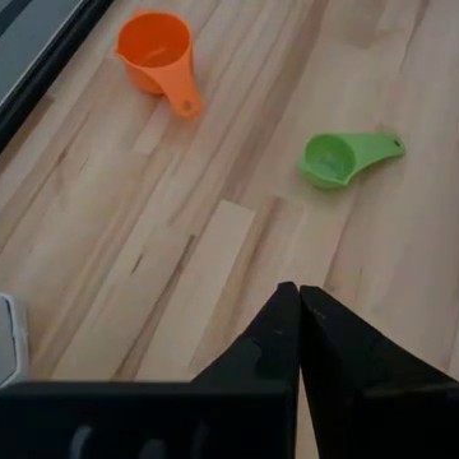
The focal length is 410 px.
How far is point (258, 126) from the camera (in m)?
0.484
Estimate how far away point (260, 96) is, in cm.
50.0
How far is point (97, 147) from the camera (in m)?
0.465
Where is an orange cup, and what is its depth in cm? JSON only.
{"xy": [154, 42], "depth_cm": 48.7}
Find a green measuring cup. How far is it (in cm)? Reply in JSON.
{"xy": [339, 153], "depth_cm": 45.7}
